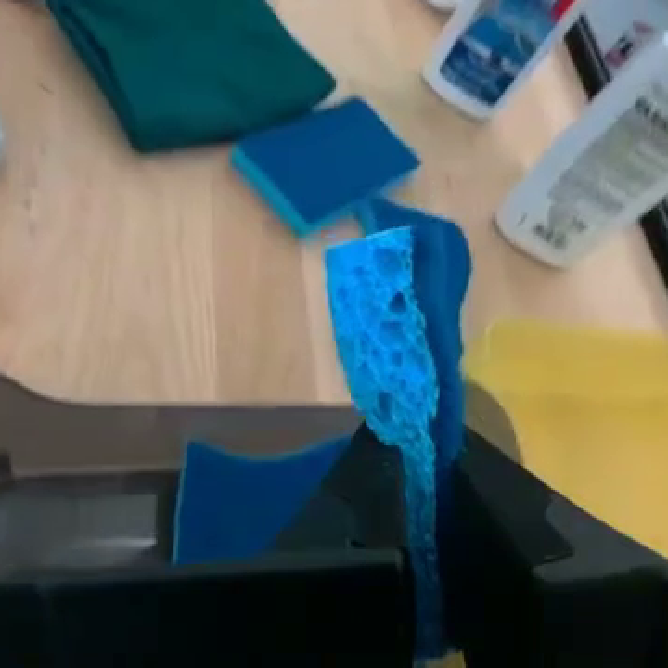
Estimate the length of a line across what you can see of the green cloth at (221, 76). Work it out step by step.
Physical size ≈ 13.4 cm
Edge pixels: (91, 76), (329, 76)
Size in pixels = 329 − 91 = 238 px
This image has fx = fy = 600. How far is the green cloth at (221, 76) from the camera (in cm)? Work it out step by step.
Distance = focal length × physical size / size in pixels = 600 × 13.4 / 238 = 33.8 cm
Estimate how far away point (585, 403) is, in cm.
36.7
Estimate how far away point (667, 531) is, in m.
0.348
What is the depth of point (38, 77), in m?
0.305
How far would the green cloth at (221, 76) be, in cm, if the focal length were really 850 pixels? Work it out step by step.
Distance = focal length × physical size / size in pixels = 850 × 13.4 / 238 = 47.9 cm
